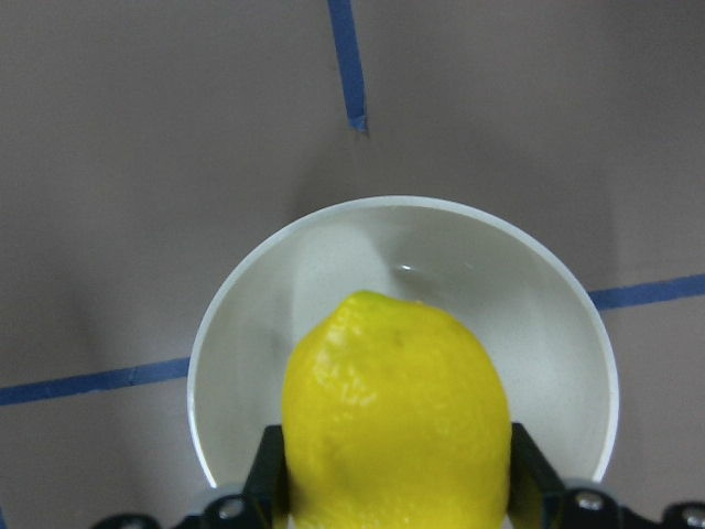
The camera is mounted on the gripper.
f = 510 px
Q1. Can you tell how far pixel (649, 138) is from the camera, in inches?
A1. 8.8 inches

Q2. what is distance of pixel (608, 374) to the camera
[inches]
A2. 6.8 inches

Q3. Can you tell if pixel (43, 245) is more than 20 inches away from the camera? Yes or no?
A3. no

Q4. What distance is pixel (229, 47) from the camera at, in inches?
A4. 9.1 inches

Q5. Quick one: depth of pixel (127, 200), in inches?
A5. 9.7 inches

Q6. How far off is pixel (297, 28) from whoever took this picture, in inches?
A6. 8.9 inches

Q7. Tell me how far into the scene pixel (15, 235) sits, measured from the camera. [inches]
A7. 10.0 inches

